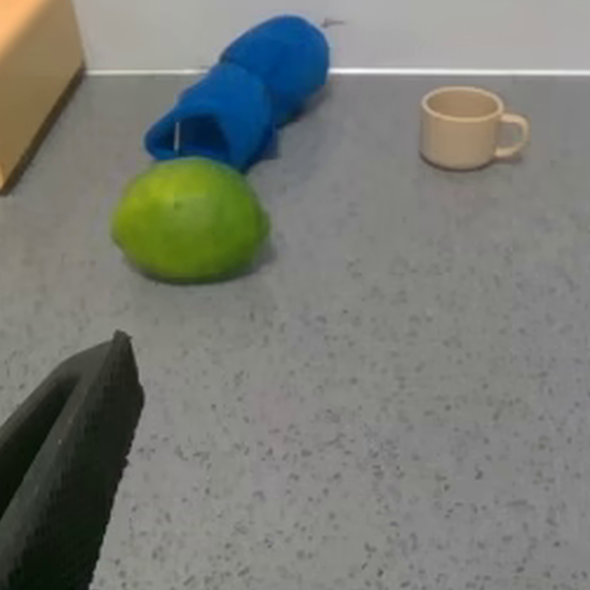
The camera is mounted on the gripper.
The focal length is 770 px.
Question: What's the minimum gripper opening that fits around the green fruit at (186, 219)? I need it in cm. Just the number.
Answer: 7.7

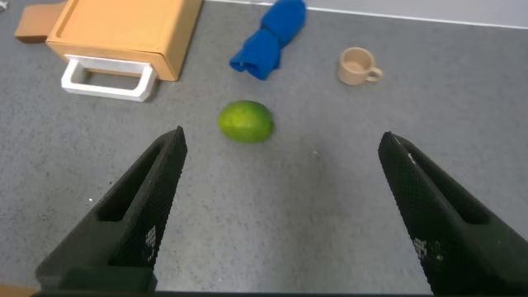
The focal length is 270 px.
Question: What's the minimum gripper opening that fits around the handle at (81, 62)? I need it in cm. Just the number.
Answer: 6.4

